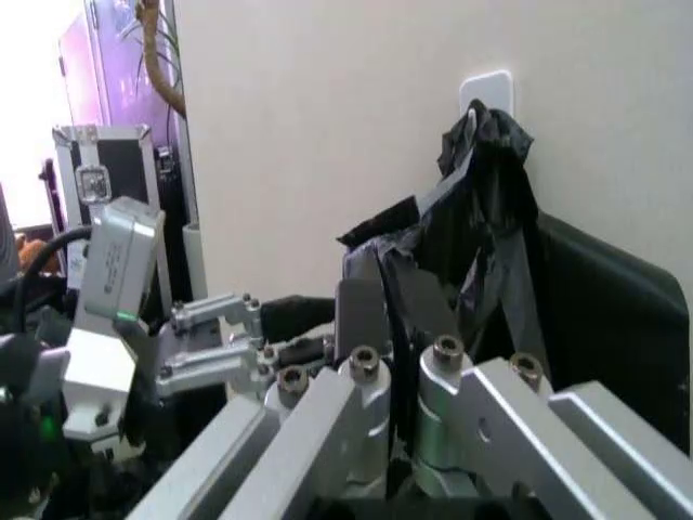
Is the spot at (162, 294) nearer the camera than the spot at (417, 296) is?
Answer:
No.
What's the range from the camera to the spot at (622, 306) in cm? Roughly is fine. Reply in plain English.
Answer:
I'd say 26 centimetres.
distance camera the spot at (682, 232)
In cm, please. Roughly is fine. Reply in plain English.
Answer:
Around 26 centimetres.
